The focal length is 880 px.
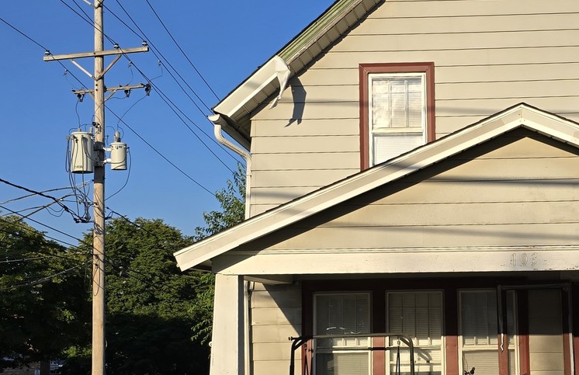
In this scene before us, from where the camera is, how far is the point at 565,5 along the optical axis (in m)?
11.1

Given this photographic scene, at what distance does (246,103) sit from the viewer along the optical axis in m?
11.4

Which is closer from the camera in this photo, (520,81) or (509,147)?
(509,147)

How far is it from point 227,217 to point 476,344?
19.2 metres

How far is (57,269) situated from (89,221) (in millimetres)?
20329

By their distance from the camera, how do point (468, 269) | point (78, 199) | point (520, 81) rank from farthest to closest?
point (78, 199) → point (520, 81) → point (468, 269)

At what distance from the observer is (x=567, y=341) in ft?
35.4

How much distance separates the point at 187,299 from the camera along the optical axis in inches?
2589

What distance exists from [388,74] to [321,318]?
129 inches

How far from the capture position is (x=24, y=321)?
1576 inches

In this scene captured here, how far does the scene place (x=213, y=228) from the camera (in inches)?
1204

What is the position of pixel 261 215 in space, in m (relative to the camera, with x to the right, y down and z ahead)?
(-0.25, 0.27, 8.72)

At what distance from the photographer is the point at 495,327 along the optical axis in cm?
1100

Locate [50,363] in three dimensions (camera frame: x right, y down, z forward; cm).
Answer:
(-1636, 1227, 6437)

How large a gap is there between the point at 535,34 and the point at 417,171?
3.52 metres

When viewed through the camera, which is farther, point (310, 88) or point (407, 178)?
point (310, 88)

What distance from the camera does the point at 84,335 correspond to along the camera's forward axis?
145 ft

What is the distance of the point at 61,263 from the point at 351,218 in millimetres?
34735

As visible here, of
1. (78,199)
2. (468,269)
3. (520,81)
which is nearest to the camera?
(468,269)

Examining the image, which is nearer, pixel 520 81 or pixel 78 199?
pixel 520 81

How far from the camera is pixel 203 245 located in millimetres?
8708

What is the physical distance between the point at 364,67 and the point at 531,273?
3.41 m

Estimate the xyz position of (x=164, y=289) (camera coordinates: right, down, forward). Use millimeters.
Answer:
(-8547, 7192, 63777)
